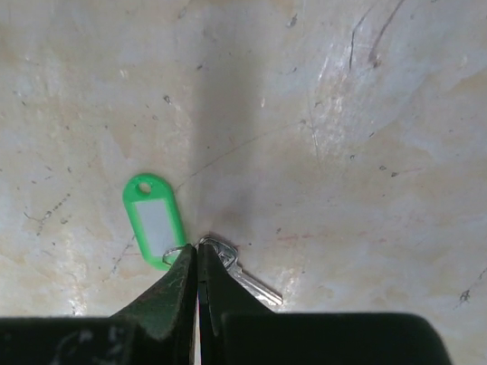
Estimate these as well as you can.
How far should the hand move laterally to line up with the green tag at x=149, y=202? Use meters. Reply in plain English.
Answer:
Seen from the wrist camera, the green tag at x=149, y=202 is offset from the fingertips by 0.022 m left.
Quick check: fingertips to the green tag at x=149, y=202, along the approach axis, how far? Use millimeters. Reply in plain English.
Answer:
The approach depth from the fingertips to the green tag at x=149, y=202 is about 19 mm.
